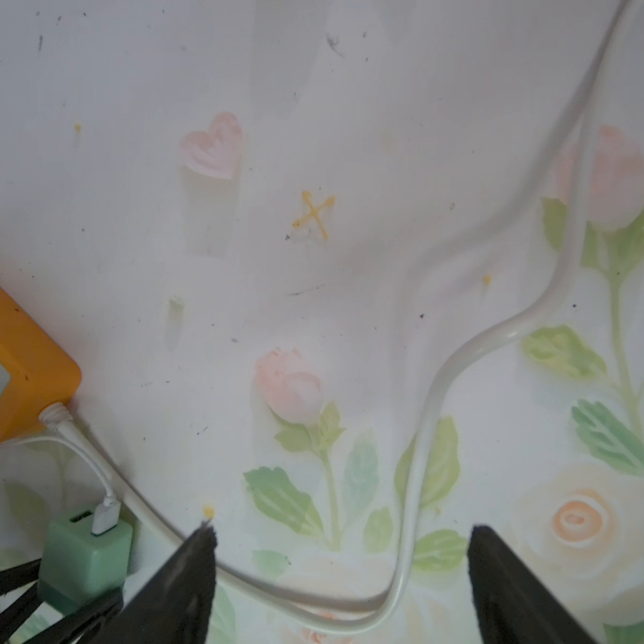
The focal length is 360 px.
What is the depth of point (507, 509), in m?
0.194
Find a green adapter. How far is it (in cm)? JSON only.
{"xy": [85, 562], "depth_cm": 19.8}
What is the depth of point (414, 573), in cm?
20.4
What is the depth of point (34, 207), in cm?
22.2
